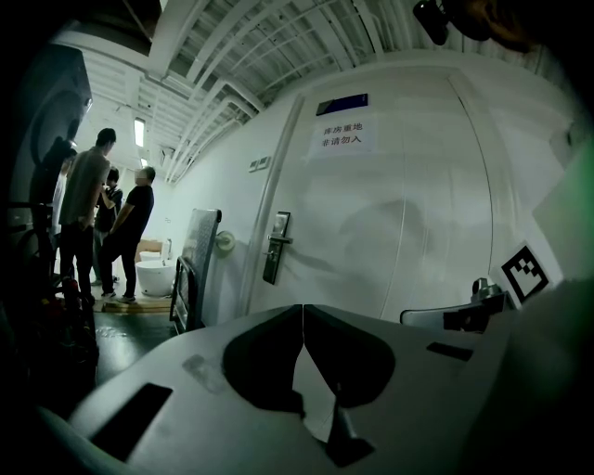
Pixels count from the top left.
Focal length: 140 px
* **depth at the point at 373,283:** 39.2 centimetres
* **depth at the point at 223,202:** 108.8 centimetres
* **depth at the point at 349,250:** 45.1 centimetres
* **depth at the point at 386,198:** 40.8 centimetres
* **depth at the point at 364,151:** 46.7 centimetres
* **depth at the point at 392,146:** 40.9 centimetres
